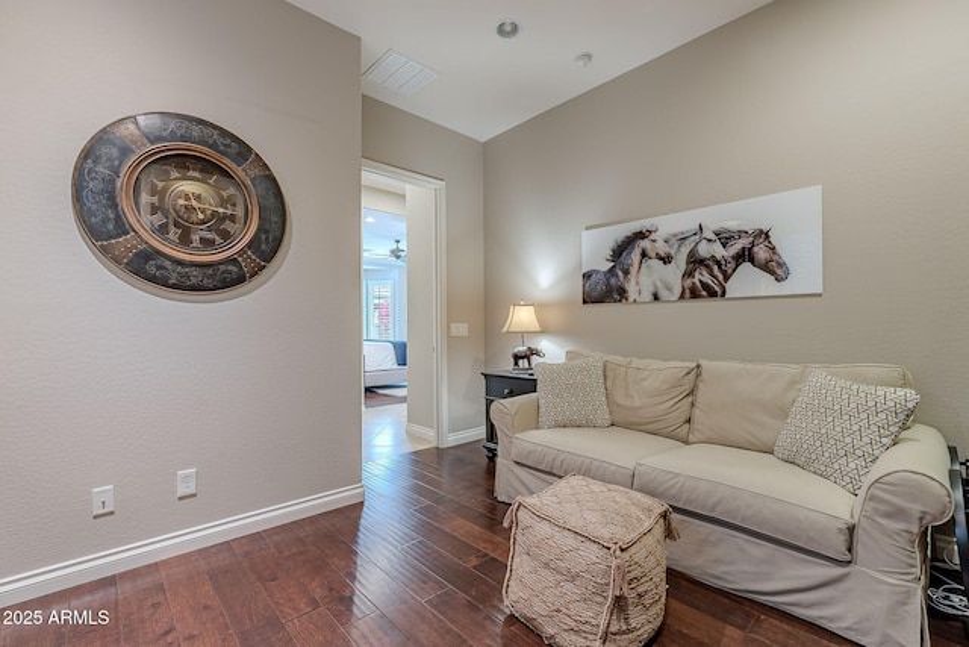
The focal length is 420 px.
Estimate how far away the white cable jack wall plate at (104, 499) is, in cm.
190.1
